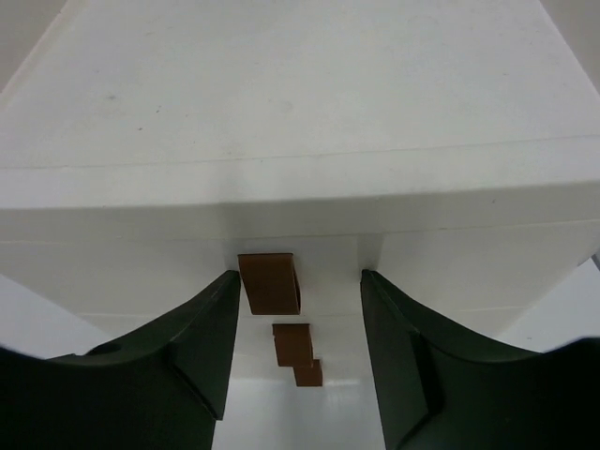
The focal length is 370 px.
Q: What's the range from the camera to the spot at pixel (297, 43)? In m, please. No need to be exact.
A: 0.17
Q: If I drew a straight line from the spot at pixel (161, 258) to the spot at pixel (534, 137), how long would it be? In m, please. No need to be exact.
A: 0.14
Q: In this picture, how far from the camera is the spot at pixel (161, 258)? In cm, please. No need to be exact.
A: 14
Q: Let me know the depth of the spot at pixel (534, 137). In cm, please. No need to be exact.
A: 13
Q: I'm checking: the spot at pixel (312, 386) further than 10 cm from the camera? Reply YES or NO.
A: YES
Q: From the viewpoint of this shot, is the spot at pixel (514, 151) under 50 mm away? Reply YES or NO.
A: NO
